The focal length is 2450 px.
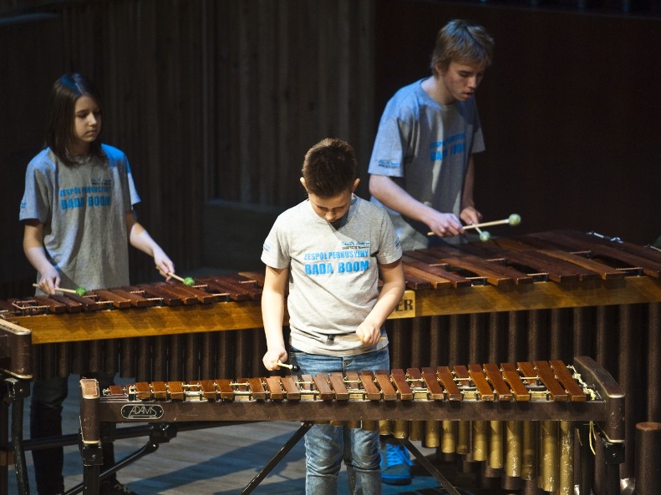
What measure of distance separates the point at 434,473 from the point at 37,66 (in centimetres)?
843

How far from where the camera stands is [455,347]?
917 centimetres

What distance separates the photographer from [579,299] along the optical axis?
9151 mm

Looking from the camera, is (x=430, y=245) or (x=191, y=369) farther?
(x=430, y=245)

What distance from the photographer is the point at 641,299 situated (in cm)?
920

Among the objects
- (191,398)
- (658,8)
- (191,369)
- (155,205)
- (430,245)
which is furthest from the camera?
(155,205)

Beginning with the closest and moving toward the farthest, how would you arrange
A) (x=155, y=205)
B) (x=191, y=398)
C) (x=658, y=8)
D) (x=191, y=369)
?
1. (x=191, y=398)
2. (x=191, y=369)
3. (x=658, y=8)
4. (x=155, y=205)

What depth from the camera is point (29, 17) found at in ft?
53.1

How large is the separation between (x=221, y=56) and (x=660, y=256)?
9.13 m

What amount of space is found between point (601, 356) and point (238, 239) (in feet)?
31.1

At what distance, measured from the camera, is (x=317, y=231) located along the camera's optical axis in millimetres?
8094

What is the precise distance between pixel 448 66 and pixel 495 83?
5892 mm

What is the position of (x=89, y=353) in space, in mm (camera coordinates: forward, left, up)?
(8834, 868, -383)

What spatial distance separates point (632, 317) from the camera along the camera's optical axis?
9315 millimetres

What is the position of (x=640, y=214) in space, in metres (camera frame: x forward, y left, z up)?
(14.96, -1.89, 0.20)

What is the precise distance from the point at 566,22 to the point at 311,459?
7.52 meters

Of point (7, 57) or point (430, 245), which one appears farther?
point (7, 57)

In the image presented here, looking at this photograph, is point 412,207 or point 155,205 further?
point 155,205

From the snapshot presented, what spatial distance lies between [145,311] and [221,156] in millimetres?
10068

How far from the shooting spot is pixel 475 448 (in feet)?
26.5

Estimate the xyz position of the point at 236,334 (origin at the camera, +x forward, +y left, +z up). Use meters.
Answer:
(8.96, 0.35, -0.32)

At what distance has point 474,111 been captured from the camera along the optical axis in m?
10.9

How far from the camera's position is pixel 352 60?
56.2 ft
